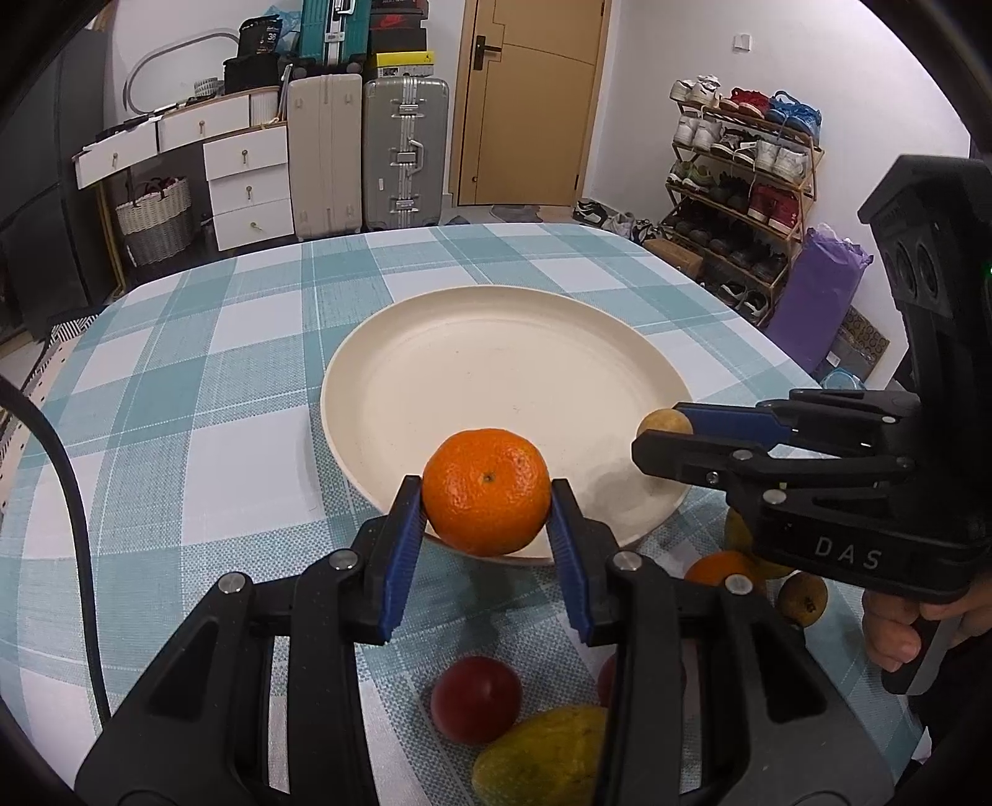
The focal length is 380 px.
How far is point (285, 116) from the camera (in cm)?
115.4
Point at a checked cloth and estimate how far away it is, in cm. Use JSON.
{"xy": [185, 434], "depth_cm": 19.8}
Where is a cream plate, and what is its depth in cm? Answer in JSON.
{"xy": [496, 366], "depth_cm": 26.7}
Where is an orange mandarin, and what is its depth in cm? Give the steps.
Pixel: (487, 489)
Edge pixels: (421, 492), (550, 492)
Span in pixels = 550 − 421 = 129 px
Real span ≈ 3.7 cm
Depth = focal length × real span ÷ span in pixels = 380 × 3.7 ÷ 129 = 10.9 cm
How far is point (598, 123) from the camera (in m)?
2.168
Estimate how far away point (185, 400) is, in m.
0.219
